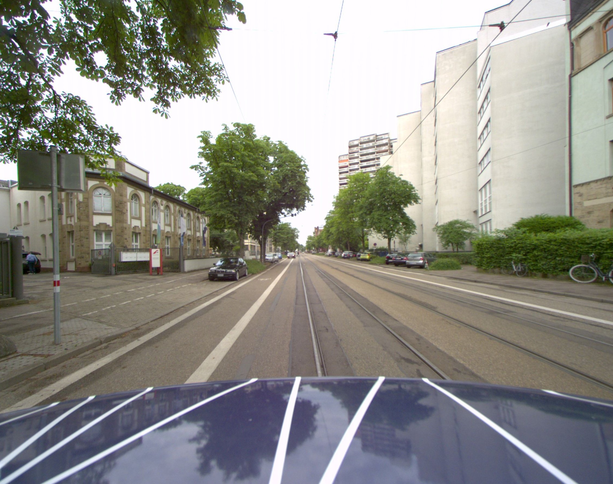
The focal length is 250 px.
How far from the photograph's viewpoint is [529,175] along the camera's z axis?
22.0m

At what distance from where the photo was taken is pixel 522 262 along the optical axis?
12780mm

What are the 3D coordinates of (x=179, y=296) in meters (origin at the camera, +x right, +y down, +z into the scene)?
(-5.17, 2.23, 9.75)

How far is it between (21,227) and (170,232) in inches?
564

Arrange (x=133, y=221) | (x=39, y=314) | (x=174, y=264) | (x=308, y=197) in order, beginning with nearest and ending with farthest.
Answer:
1. (x=39, y=314)
2. (x=174, y=264)
3. (x=133, y=221)
4. (x=308, y=197)

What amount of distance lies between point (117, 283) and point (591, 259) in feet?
70.0

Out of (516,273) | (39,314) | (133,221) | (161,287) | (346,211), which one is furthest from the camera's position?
(346,211)

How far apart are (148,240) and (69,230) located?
5.57 m

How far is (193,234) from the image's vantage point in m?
34.1

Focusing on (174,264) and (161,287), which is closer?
(161,287)

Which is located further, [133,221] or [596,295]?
[133,221]

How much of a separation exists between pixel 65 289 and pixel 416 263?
2276cm

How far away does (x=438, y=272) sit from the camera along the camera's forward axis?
18092mm

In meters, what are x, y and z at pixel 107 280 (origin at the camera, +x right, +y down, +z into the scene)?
(-11.82, 2.29, 14.15)

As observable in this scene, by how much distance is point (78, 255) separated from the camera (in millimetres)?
18779

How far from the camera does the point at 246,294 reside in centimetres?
1028

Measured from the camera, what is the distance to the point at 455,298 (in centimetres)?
841

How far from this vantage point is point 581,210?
15.8 m

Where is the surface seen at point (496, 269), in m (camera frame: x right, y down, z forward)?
(10.94, 1.59, 14.56)

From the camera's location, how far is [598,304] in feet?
24.2

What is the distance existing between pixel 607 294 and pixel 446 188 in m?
24.8

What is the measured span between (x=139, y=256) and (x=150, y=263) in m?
2.89

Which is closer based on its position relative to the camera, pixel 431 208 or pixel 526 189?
pixel 526 189
